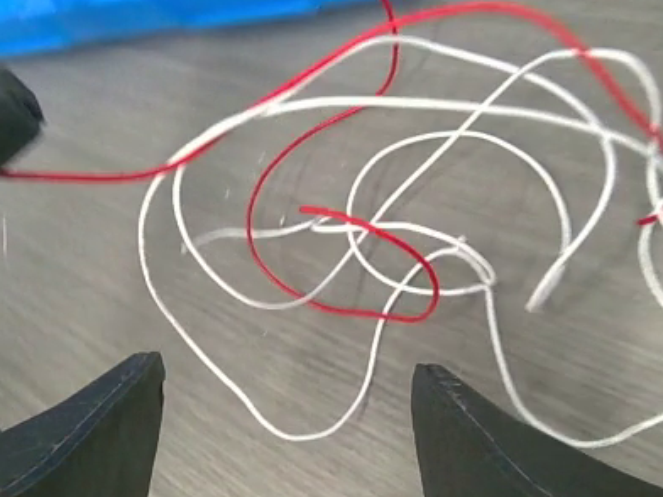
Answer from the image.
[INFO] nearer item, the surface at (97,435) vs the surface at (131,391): surface at (97,435)
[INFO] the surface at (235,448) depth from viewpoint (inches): 11
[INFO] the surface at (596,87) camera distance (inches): 9
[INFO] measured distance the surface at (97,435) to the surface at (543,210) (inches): 7
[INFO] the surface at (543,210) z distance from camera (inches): 9
